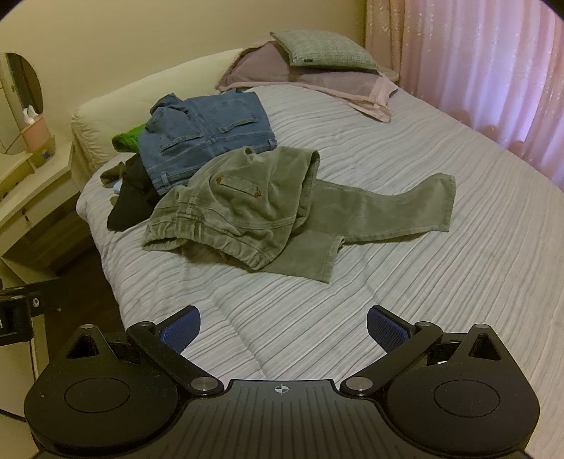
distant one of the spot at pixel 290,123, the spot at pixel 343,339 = the spot at pixel 290,123
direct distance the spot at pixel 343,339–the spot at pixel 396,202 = 33.1 centimeters
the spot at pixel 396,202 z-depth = 54.9 centimeters
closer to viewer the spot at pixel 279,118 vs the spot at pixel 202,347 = the spot at pixel 202,347
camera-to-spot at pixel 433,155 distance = 70.9 centimeters
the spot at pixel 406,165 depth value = 67.4 centimeters
